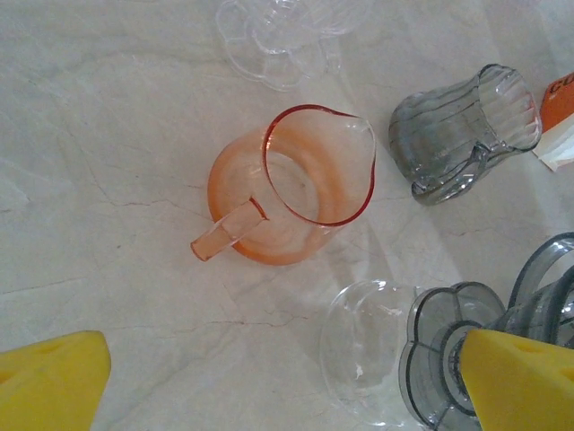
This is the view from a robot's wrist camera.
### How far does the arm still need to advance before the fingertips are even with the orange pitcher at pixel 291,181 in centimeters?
20.8 cm

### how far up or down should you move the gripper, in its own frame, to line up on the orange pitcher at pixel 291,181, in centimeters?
Down: 3.0 cm

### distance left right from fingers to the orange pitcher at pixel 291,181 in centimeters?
Right: 0.8 cm

